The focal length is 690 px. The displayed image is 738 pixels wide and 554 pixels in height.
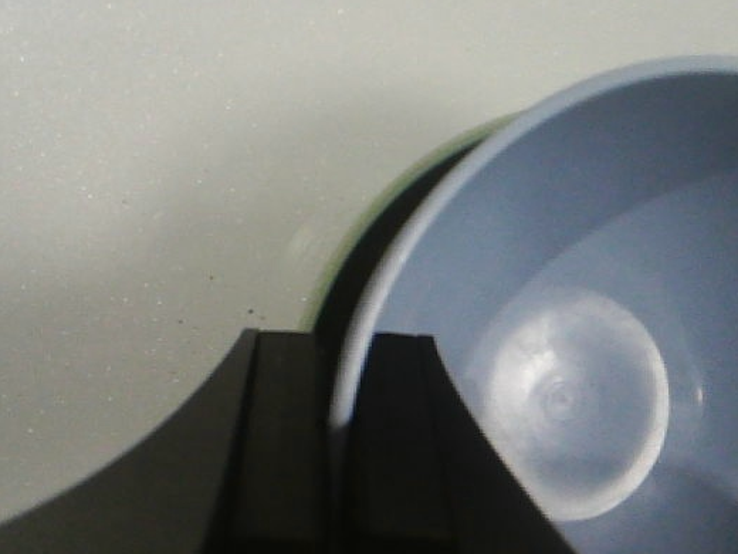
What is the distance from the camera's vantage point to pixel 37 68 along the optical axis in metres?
0.18

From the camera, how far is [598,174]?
14.9cm

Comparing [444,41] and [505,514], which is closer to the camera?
[505,514]

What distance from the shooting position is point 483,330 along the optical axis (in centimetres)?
16.7

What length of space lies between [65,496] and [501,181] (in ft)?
0.32

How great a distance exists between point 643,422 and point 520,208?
67 millimetres

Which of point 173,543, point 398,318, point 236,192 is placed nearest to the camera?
point 173,543

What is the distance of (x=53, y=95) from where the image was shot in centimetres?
17.9

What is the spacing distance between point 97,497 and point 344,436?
0.04 meters

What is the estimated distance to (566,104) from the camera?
0.13 metres

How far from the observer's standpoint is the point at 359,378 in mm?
103

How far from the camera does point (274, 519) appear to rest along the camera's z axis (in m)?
0.07

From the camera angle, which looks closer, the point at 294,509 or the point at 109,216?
the point at 294,509

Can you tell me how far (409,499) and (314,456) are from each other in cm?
1.3

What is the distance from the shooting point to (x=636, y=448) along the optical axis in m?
0.18

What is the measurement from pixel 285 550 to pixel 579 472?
0.12 meters

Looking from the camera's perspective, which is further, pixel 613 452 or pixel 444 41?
pixel 444 41

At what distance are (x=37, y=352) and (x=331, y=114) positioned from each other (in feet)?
0.33

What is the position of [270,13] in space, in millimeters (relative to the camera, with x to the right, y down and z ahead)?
(-27, -73, 189)

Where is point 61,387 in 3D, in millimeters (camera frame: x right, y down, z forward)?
(-81, 29, 183)

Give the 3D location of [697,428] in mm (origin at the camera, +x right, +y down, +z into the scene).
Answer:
(79, 36, 177)

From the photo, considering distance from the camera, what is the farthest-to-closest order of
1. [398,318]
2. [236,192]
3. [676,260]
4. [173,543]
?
[236,192], [676,260], [398,318], [173,543]

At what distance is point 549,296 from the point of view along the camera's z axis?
171 millimetres
